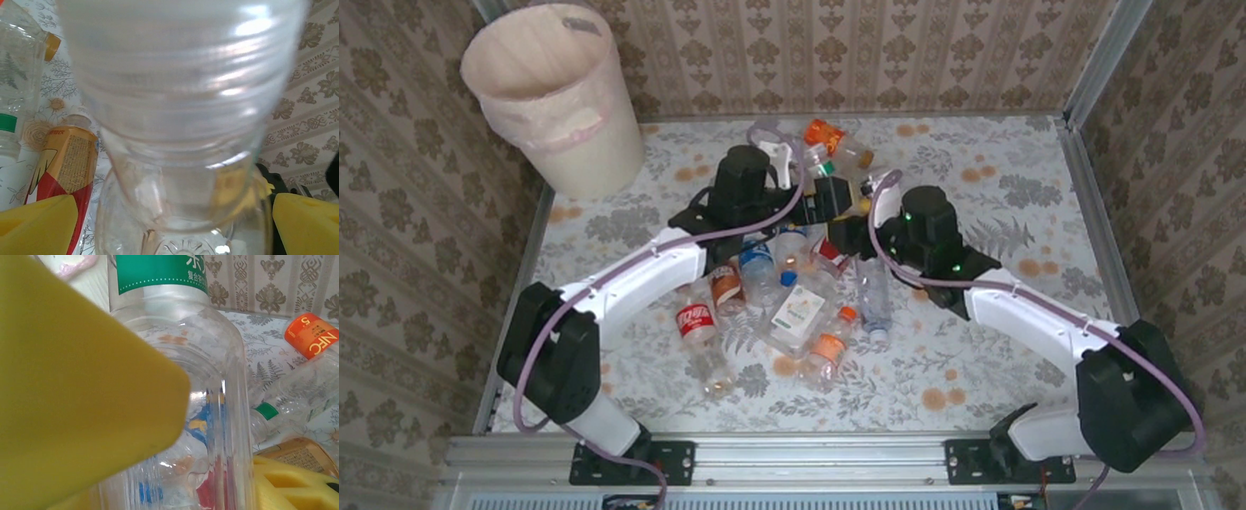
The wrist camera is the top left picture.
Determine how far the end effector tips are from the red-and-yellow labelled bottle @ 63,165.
17.1 centimeters in a straight line.
